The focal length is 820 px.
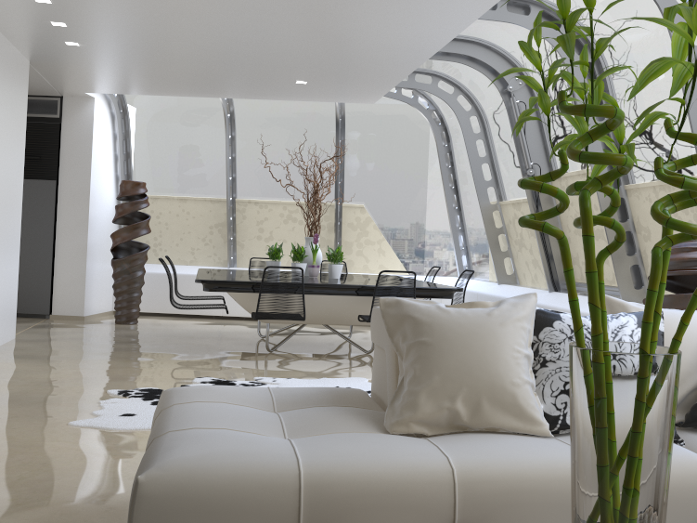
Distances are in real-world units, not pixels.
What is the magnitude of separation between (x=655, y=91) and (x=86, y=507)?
16.3ft

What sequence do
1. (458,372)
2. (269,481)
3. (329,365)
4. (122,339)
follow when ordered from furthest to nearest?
1. (122,339)
2. (329,365)
3. (458,372)
4. (269,481)

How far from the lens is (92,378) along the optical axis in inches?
257

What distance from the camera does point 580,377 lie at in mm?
1479

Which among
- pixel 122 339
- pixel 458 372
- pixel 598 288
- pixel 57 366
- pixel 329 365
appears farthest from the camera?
pixel 122 339

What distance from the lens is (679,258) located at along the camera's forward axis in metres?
4.55

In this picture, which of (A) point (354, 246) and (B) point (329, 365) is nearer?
(B) point (329, 365)

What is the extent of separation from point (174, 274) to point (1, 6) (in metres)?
3.50

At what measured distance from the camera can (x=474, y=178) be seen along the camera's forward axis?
9.91m

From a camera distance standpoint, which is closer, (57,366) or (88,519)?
(88,519)

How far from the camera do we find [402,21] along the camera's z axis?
6.44 m

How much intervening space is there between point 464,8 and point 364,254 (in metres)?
6.28

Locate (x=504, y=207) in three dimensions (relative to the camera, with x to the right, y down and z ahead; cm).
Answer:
(188, -65, 982)

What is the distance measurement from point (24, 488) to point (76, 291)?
754 centimetres

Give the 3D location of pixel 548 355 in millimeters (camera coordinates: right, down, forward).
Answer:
(733, 343, 2988)

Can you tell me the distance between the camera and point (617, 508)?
1438 millimetres

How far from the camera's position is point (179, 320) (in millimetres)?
11484

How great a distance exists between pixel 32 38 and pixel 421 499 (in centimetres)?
674

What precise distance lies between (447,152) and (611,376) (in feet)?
33.4

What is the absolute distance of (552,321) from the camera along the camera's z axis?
3.07 metres

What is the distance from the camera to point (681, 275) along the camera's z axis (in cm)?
497

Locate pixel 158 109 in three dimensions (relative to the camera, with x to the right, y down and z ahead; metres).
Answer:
(-2.66, -2.14, 11.63)

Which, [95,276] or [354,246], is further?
[354,246]
